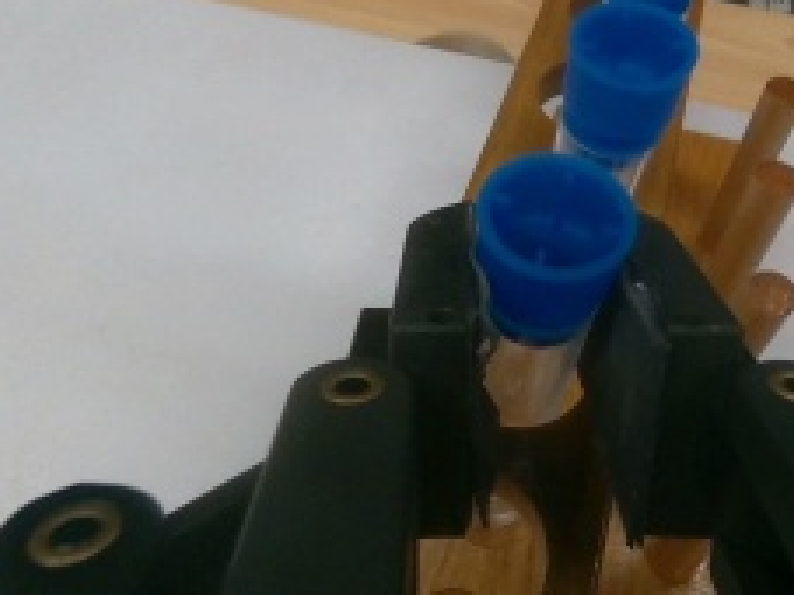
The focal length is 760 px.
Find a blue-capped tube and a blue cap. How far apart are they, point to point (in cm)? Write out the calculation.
Blue-capped tube: at (631, 47), depth ≈ 8.2 cm
Blue cap: at (557, 222), depth ≈ 8.4 cm
Difference across the image ≈ 2.0 cm
Depth difference = 8.4 - 8.2 = 0.2 cm
Straight-line distance = √(difference across the image² + depth difference²) = √(2.0² + 0.2²) = 2.0 cm
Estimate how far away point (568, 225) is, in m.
0.084
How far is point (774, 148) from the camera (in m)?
0.176
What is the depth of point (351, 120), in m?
0.269
